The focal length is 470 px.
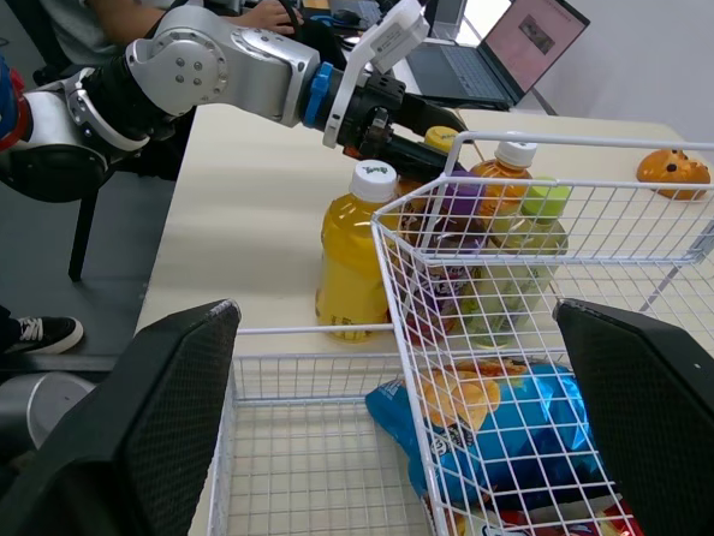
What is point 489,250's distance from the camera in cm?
33.9

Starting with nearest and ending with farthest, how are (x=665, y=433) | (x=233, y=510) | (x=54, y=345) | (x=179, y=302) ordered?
(x=665, y=433), (x=233, y=510), (x=179, y=302), (x=54, y=345)

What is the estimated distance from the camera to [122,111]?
351 mm

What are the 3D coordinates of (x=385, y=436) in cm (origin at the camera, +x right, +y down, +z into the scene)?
(2.2, 12.9, 35.7)

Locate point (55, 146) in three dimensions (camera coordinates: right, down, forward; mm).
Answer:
(-218, -88, 341)

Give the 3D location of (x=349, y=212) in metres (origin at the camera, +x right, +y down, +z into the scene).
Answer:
(-0.006, -0.040, 0.336)

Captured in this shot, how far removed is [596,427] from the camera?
8.7 cm

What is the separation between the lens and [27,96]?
1.110ft

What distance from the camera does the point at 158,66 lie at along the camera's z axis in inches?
12.93

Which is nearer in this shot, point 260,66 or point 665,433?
point 665,433

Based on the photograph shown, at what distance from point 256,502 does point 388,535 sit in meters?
0.091

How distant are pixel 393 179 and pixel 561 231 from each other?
5.73 inches

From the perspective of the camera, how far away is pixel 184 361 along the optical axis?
0.072 meters

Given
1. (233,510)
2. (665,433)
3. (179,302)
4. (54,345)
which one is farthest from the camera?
(54,345)

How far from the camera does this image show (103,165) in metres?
0.373

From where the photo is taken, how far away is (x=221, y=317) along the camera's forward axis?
0.093m

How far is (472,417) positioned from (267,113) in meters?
0.267

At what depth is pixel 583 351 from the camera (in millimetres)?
93

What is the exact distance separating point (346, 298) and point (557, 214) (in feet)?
0.567

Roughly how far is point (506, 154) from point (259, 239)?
257 mm

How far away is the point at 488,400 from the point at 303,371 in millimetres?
164

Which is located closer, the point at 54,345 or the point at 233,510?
the point at 233,510

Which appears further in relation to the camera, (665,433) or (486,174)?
(486,174)
